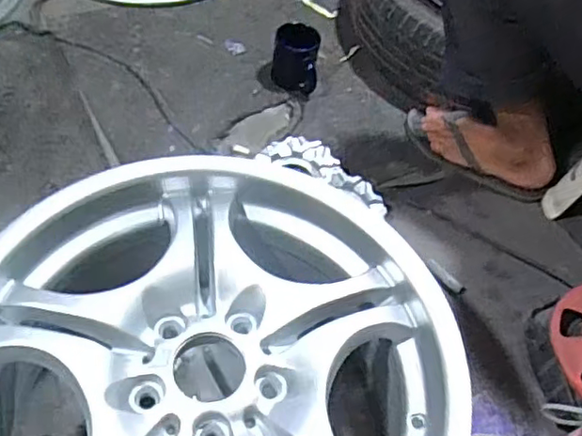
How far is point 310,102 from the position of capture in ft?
3.53

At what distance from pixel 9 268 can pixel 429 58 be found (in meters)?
0.72

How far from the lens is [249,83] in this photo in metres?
1.09

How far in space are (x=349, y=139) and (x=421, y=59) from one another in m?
0.18

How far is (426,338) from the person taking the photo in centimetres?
59.3

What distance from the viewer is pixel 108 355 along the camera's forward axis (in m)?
0.56

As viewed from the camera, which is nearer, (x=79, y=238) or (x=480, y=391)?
(x=79, y=238)

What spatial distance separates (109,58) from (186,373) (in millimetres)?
600

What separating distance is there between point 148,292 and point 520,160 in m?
0.64

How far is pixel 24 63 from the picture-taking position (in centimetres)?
104.3

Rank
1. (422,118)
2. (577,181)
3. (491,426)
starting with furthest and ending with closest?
(422,118) > (577,181) > (491,426)

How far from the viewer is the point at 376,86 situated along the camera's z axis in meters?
1.12

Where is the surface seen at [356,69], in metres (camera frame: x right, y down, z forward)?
(0.123, -0.278, 1.141)

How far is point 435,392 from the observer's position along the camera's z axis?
57.1 cm

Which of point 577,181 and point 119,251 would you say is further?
point 577,181

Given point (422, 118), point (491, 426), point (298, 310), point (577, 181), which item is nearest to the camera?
point (298, 310)

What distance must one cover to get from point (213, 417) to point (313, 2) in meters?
0.94

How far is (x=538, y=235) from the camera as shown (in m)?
0.94

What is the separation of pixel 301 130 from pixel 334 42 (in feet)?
0.79

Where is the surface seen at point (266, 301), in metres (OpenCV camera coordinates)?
(-0.024, 0.082, 0.603)

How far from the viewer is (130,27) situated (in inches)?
44.75

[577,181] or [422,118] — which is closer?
[577,181]

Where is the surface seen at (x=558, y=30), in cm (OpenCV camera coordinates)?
(32.2, -22.6, 73.7)
